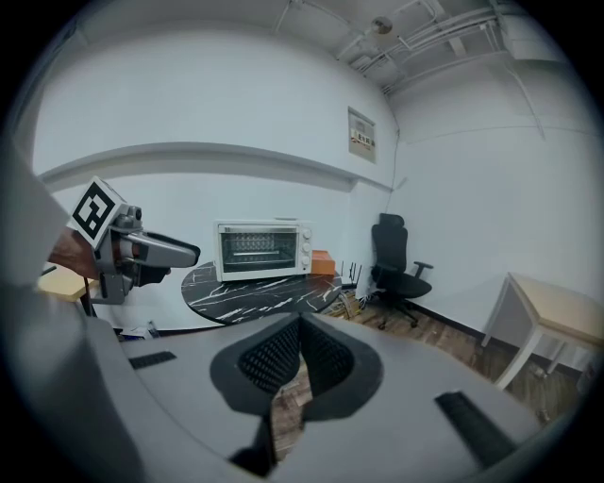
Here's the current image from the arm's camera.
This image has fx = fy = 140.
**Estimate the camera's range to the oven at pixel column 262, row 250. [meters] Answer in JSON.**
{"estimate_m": 0.584}

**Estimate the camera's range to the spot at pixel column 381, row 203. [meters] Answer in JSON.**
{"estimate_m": 1.564}

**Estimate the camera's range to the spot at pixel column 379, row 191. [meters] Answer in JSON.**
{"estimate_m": 1.515}

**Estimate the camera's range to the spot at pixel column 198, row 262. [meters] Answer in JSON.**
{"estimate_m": 0.887}

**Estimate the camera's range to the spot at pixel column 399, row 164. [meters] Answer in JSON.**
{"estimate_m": 1.526}

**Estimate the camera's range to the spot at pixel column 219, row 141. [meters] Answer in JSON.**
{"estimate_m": 0.697}

